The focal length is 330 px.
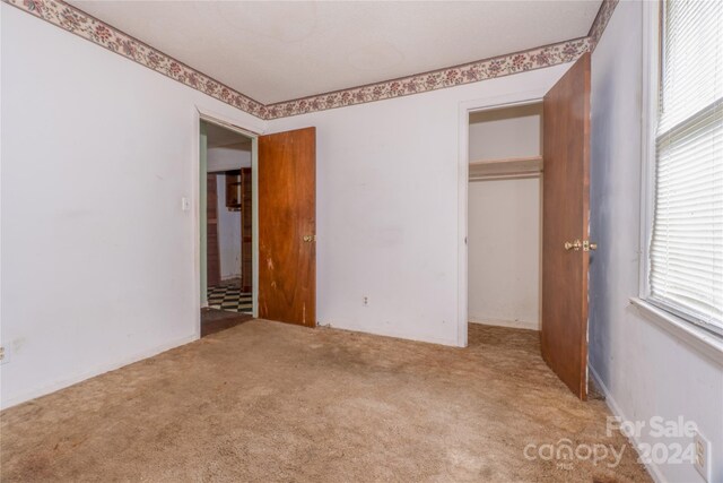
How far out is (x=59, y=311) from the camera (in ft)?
6.82

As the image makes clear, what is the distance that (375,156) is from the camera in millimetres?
3221

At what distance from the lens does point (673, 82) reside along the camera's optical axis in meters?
1.30

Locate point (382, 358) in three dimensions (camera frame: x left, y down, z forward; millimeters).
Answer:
(-167, 929, 2623)

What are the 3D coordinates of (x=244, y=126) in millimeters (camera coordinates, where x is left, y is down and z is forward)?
(1241, -1223, 3488)

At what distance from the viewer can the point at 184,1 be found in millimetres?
2045

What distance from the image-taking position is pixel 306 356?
2631mm

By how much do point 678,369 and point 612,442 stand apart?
0.62m

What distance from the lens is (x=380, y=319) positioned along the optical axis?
324 cm

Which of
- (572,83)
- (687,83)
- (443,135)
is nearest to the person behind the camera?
(687,83)

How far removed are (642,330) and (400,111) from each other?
2471 mm

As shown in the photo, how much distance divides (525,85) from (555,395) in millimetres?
2295

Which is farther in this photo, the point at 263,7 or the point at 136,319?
the point at 136,319

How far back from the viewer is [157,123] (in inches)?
105

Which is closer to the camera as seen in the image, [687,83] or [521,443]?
[687,83]

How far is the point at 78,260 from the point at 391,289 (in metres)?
2.41

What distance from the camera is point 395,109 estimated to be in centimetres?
312

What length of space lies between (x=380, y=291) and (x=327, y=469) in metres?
1.94

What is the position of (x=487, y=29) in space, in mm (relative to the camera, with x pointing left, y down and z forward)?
(-896, -1503, 2338)

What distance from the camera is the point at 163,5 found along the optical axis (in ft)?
6.82

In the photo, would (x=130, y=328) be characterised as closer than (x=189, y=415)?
No

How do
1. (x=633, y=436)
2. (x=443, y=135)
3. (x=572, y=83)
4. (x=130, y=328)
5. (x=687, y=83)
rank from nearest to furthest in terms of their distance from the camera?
(x=687, y=83) → (x=633, y=436) → (x=572, y=83) → (x=130, y=328) → (x=443, y=135)

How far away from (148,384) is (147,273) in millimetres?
872
